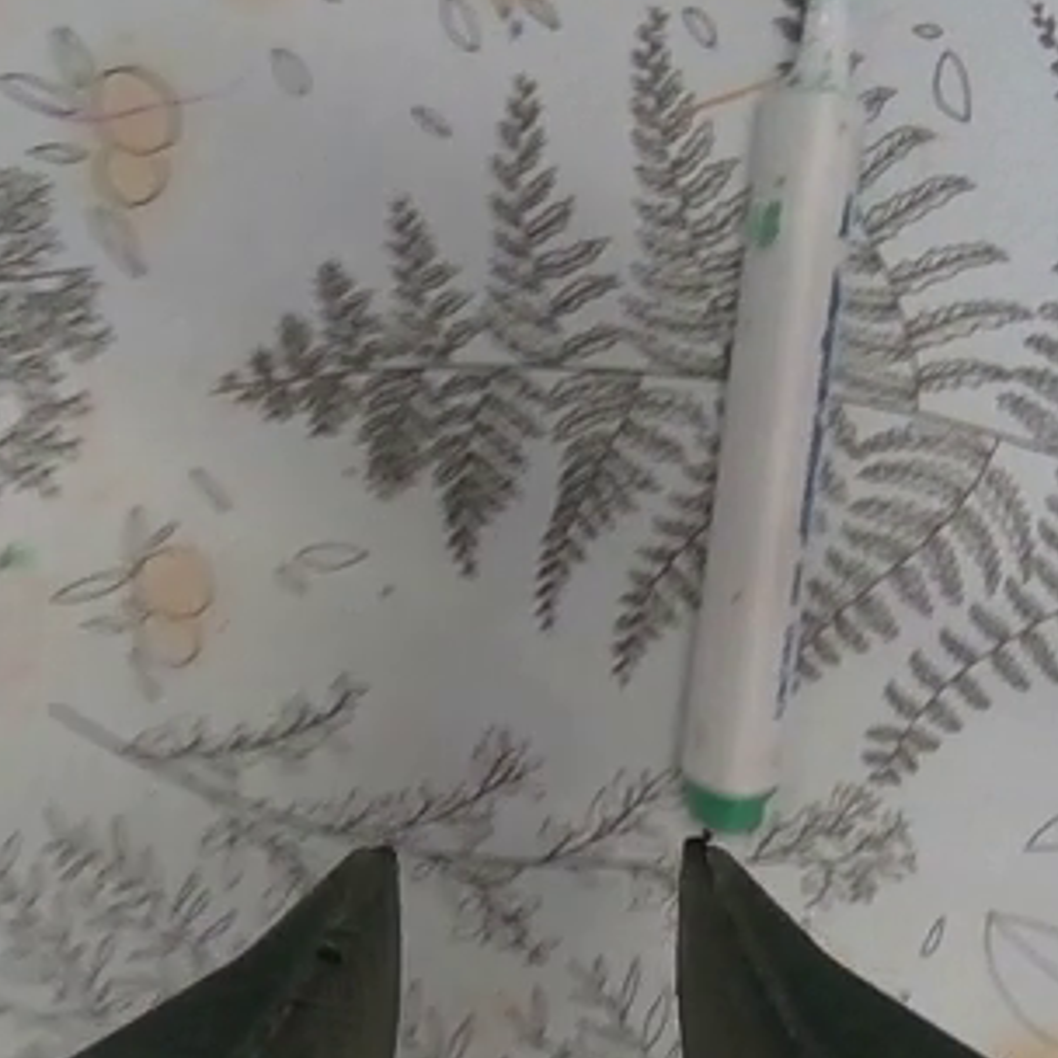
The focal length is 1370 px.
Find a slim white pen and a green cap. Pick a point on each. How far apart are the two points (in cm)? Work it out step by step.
Slim white pen: pixel (809, 123), depth ≈ 16.5 cm
Green cap: pixel (732, 812), depth ≈ 19.0 cm
Gap in the image plane ≈ 8.6 cm
Depth gap = 19.0 - 16.5 = 2.5 cm
Total distance = √(gap in the image plane² + depth gap²) = √(8.6² + 2.5²) = 9.0 cm
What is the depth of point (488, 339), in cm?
17.5
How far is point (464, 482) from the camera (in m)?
0.18
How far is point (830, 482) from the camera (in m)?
0.18
